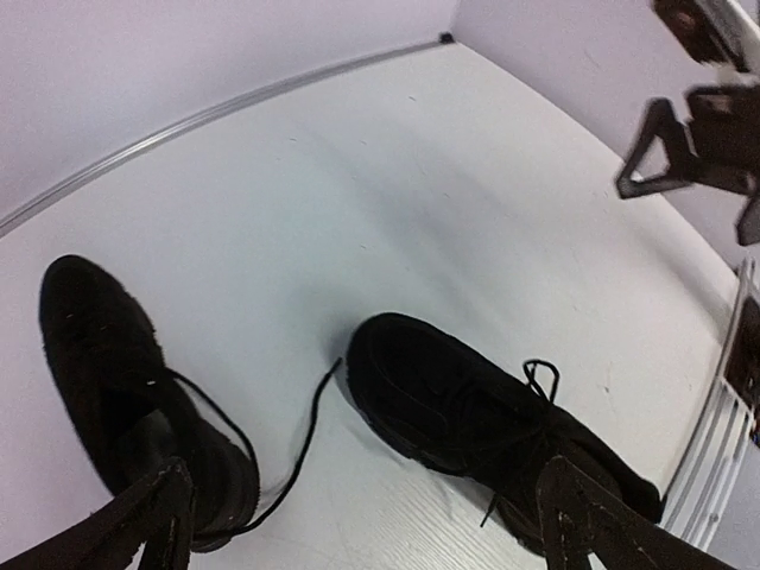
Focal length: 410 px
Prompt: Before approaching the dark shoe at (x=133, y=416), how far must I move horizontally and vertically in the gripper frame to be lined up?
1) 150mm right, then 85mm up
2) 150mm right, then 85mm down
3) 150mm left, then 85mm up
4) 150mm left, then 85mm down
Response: 4

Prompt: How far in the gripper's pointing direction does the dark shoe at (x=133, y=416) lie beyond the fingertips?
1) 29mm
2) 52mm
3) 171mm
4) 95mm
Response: 4

